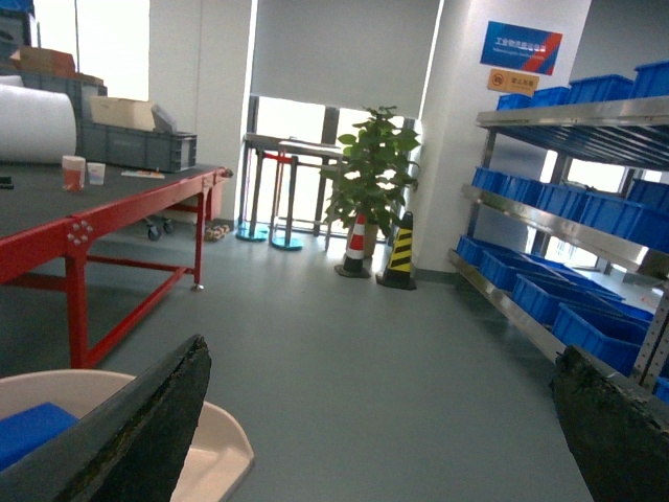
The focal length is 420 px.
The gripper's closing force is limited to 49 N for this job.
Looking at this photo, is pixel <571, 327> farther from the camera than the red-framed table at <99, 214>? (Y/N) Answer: Y
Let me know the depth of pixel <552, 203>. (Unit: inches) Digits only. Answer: 93.0
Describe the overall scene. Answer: This is an indoor workspace with a grey floor, a red-framed table on the left and metal shelves of blue bins on the right. A leafy green plant and two striped cones stand near the far wall. In the foreground, part of a round, pale dish with a blue object in it is visible near the dark gripper fingers.
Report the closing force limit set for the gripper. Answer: The closing force limit is 49 N.
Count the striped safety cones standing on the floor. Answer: There are two striped safety cones on the floor.
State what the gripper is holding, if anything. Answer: The gripper isn't holding anything; its fingers are apart with nothing between them.
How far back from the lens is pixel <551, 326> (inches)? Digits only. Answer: 88.9
